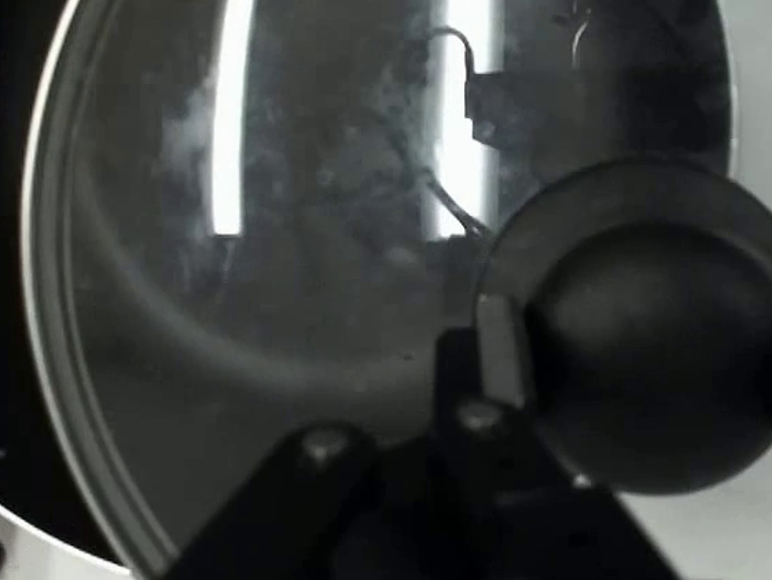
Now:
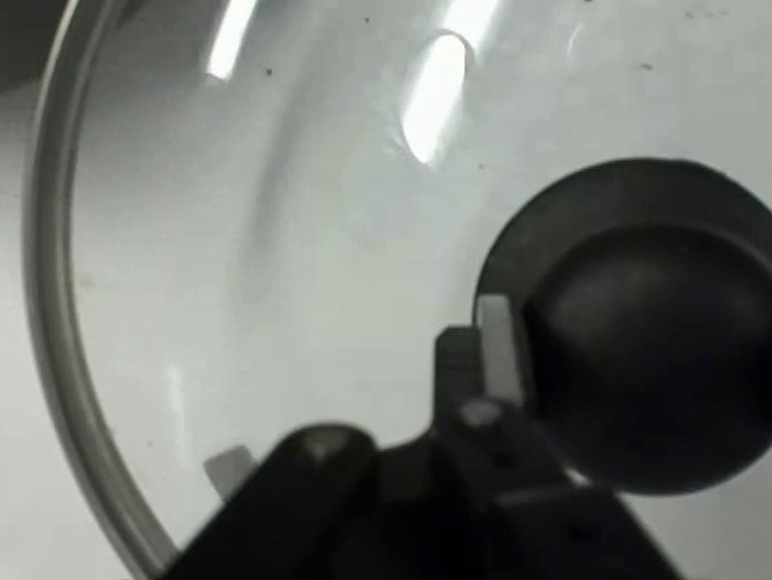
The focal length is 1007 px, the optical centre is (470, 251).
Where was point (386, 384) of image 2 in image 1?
out of view
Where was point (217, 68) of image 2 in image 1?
hidden
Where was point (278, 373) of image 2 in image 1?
out of view
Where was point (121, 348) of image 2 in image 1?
hidden
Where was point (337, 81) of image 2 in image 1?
hidden
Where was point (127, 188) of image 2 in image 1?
hidden
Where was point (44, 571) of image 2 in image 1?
out of view
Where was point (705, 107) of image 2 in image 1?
out of view
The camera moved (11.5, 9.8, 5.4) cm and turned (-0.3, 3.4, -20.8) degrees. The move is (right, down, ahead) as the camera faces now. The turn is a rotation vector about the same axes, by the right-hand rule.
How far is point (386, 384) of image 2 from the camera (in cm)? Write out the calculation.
In image 1: out of view, so can't triangulate
Depth ≈ 32.4 cm
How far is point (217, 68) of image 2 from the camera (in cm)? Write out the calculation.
In image 1: hidden, so can't triangulate
Depth ≈ 31.3 cm
